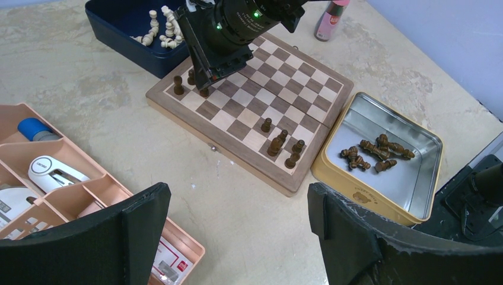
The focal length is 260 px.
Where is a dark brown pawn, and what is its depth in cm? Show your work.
Pixel: (177, 79)
Edge pixels: (178, 75), (179, 94)
Apparent size = sqrt((179 - 178)^2 + (94 - 75)^2) = 19 px
True size: about 3.2 cm
Depth = focal length * true size / apparent size = 260 * 3.2 / 19 = 43.8 cm
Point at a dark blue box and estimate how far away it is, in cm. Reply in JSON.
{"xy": [119, 18], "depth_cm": 50.5}
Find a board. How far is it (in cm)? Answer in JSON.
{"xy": [287, 89], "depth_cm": 47.8}
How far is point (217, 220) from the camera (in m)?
0.364
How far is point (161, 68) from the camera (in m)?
0.438
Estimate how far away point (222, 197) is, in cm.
38.3
